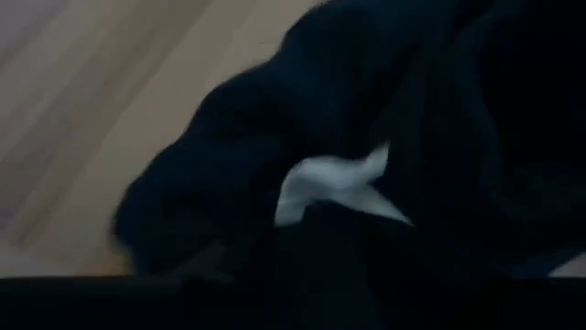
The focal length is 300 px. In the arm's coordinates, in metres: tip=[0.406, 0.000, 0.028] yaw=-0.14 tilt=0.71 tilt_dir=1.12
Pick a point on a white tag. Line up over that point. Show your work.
White tag: pixel (330, 179)
Going straight down, the gripper lands at: (322, 219)
Offset right in the image ≈ -0.001 m
Offset up in the image ≈ 0.012 m
Image right, in the arm's axes = (cos(yaw), sin(yaw)) = (cos(-0.14), sin(-0.14)) = (0.990, -0.140)
Image up, in the arm's axes = (-sin(yaw), cos(yaw)) = (0.140, 0.990)
Move = offset right × image right + offset up × image up = -0.001 × (0.990, -0.140) + 0.012 × (0.140, 0.990) = (0.001, 0.012) m
Target = tip + move = (0.406, 0.000) + (0.001, 0.012) = (0.407, 0.012) m
Distance to move = √(0.001² + 0.012²) = 0.012 m
Lined up to begin with (within 0.02 m)? 0.012 < 0.02, so yes
